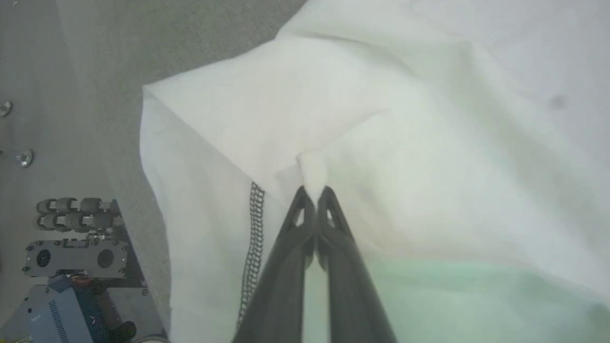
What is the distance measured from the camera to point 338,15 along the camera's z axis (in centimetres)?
13.4

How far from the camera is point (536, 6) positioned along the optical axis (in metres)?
0.124

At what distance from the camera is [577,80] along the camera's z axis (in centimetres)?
11.4

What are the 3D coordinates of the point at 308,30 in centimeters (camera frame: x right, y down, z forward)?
(0.2, -7.6, 13.9)

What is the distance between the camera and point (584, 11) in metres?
0.121

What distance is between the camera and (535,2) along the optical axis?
0.124 meters

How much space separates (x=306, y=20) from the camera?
0.138 m

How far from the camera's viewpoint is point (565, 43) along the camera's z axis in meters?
0.118

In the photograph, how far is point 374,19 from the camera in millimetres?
131

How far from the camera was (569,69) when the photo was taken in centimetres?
11.5

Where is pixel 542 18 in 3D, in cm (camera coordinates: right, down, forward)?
(11.7, -7.5, 12.2)
